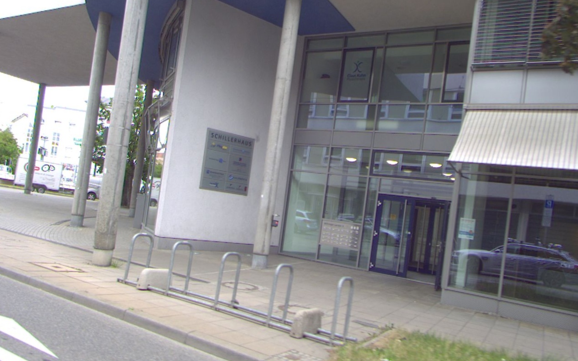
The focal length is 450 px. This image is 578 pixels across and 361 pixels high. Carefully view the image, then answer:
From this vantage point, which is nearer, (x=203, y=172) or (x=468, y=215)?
(x=468, y=215)

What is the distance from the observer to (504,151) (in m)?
8.28

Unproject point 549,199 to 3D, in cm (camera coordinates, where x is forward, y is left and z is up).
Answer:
(2430, -1402, -101)

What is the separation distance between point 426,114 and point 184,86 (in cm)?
685

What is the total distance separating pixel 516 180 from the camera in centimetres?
912

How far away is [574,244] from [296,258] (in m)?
7.93

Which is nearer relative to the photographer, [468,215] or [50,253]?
[50,253]

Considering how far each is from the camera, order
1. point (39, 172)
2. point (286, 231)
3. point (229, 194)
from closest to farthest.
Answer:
point (229, 194), point (286, 231), point (39, 172)

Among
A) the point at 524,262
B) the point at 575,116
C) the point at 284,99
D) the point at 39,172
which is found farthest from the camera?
the point at 39,172

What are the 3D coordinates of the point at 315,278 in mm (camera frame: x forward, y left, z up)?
(10673, -625, -2271)

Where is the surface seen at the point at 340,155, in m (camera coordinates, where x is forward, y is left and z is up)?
(15.10, -1.74, 0.82)

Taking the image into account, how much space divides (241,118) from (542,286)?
9876mm

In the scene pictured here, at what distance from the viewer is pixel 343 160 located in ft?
53.5

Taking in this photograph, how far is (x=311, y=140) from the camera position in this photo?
14554 mm

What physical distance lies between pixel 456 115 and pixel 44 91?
26289 millimetres

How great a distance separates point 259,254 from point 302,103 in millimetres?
6990

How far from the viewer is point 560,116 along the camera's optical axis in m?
8.61

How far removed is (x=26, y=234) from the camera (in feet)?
39.0

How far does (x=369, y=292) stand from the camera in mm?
9744

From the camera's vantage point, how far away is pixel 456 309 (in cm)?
908

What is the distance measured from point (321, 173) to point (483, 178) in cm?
504

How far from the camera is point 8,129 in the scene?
79.5 meters

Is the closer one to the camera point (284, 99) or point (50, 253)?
point (50, 253)
